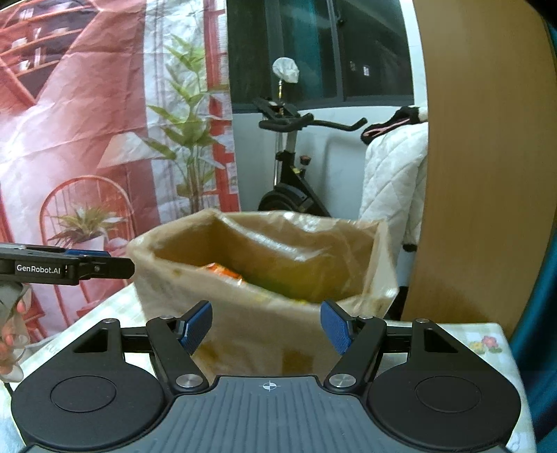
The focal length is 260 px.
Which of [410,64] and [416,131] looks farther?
[410,64]

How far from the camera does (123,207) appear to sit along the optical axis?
94.3 cm

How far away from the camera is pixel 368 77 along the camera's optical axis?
128.5cm

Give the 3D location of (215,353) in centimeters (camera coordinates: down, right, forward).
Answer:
(12.3, -5.6, 26.7)

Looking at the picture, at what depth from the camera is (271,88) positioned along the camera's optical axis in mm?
1712

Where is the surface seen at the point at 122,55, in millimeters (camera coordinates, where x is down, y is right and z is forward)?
(-749, -571, 708)

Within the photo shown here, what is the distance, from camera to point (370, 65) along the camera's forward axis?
124.0 cm

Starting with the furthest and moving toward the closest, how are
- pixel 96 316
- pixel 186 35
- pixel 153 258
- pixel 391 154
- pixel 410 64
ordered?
pixel 410 64 → pixel 186 35 → pixel 391 154 → pixel 96 316 → pixel 153 258

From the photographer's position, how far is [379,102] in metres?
1.169

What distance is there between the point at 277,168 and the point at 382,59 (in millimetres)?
982

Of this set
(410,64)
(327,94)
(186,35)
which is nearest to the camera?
(186,35)

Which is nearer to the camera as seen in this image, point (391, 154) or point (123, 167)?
point (391, 154)

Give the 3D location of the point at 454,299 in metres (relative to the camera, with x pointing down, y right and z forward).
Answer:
(0.136, 0.453, 0.490)

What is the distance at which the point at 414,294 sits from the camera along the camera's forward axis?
0.591 meters

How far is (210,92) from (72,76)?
633 mm

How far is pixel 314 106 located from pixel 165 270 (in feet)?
5.076

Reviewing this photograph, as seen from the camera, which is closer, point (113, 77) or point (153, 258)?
point (153, 258)

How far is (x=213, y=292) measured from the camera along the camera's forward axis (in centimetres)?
22.7

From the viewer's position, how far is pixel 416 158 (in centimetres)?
60.5

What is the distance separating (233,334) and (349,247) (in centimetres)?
21.7

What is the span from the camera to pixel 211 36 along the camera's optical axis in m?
0.908

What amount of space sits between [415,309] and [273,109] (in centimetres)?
114.8

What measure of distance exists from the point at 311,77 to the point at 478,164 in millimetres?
1565
